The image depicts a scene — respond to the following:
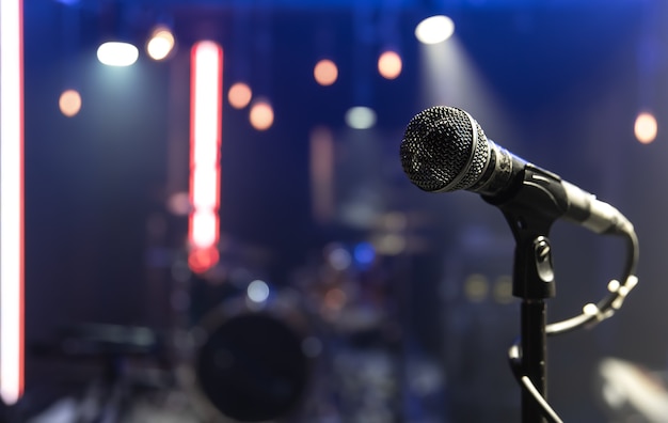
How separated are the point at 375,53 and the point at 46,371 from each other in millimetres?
2306

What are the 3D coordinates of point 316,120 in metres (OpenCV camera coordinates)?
(-0.09, -0.48, 2.95)

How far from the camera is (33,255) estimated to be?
109 inches

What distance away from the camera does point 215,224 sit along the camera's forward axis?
2.98 meters

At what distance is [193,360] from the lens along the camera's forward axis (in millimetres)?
2791

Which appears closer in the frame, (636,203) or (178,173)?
(636,203)

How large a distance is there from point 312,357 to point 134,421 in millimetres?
942

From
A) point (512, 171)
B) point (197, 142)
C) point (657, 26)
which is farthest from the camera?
point (197, 142)

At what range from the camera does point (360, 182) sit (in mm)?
2977

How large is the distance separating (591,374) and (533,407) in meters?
1.84

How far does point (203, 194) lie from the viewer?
9.60 ft

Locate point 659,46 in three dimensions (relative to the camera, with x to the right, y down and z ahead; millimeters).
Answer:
(1410, -713, 2414)

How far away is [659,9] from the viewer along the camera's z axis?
2.40 meters

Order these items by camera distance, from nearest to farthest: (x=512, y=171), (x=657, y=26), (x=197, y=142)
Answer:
(x=512, y=171)
(x=657, y=26)
(x=197, y=142)

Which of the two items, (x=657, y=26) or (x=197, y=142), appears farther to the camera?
(x=197, y=142)

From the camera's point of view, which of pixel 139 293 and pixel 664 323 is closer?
pixel 664 323

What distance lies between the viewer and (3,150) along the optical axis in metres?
2.60

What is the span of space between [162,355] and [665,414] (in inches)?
93.6

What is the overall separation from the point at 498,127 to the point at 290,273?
1.35m

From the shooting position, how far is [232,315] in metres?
2.77

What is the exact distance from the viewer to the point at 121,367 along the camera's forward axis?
113 inches

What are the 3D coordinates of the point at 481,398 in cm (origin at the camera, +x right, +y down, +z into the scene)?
(74, 93, 278)

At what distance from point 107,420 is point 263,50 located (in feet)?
6.59
